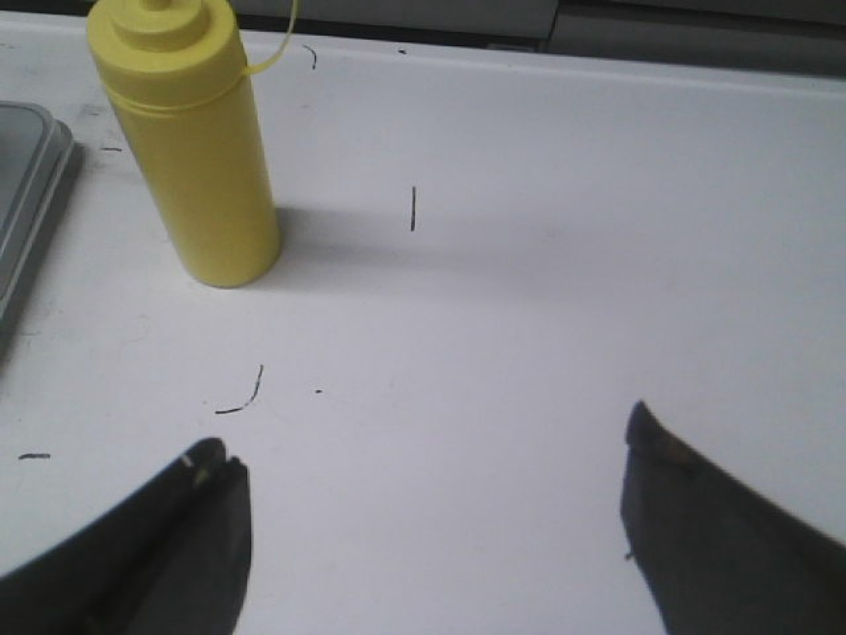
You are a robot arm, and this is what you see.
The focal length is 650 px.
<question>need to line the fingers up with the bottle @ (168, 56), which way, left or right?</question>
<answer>left</answer>
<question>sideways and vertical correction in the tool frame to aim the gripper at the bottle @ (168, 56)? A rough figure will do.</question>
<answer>left: 10 centimeters and up: 7 centimeters</answer>
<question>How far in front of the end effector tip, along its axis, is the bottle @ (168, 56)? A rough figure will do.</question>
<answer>18 centimeters</answer>
